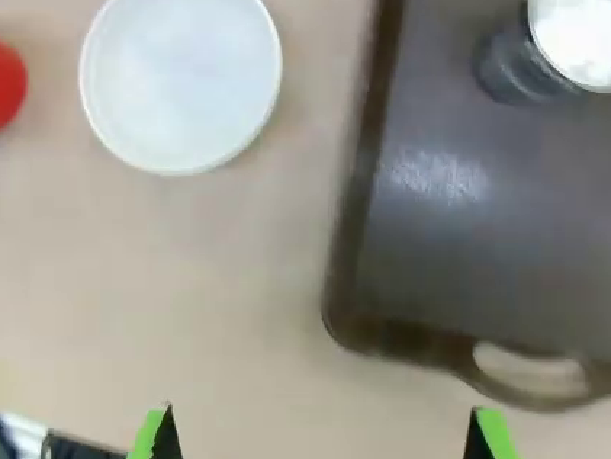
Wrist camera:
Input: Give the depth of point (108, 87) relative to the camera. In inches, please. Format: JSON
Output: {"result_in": 11.7}
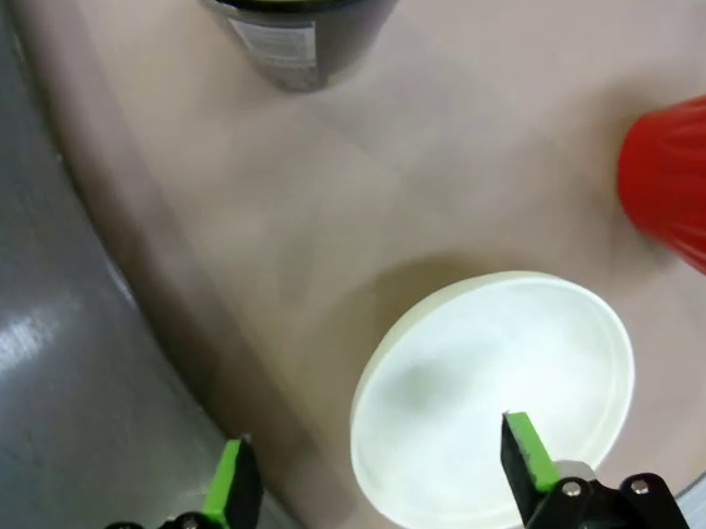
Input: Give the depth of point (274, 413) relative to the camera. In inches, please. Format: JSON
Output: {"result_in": 7.5}
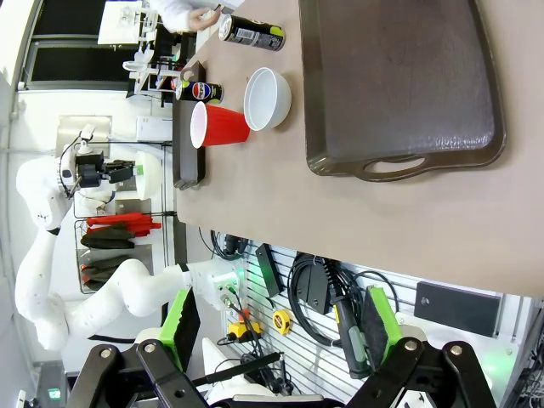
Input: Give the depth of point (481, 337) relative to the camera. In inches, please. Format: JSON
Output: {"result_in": 14.5}
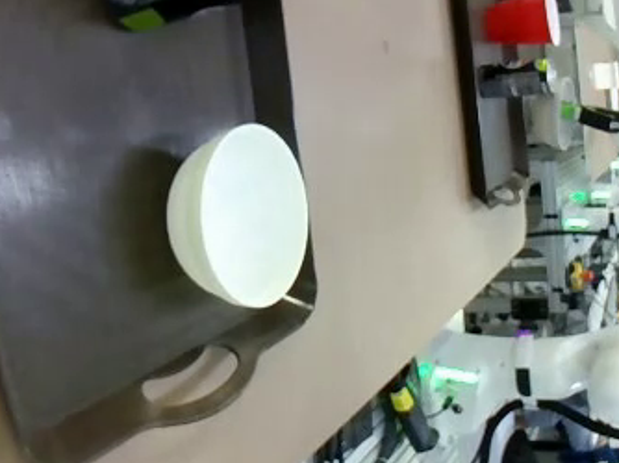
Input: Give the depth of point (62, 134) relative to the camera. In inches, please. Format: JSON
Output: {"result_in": 14.2}
